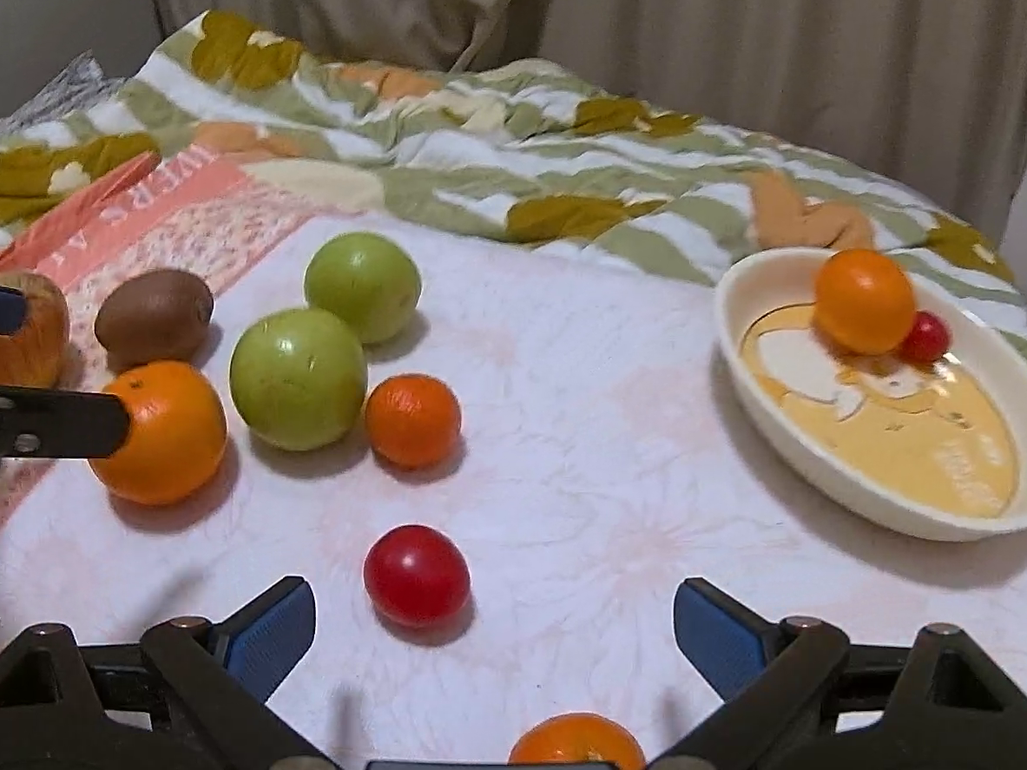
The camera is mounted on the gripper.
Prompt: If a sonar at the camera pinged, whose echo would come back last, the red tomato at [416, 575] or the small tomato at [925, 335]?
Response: The small tomato.

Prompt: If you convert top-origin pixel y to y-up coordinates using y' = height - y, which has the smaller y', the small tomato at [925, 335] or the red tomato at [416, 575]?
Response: The red tomato.

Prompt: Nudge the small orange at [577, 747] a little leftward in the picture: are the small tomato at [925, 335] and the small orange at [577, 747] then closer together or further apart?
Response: Further apart.

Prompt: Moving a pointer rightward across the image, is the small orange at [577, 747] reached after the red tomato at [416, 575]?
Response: Yes.

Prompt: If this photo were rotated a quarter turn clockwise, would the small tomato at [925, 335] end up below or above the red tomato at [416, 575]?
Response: Below.

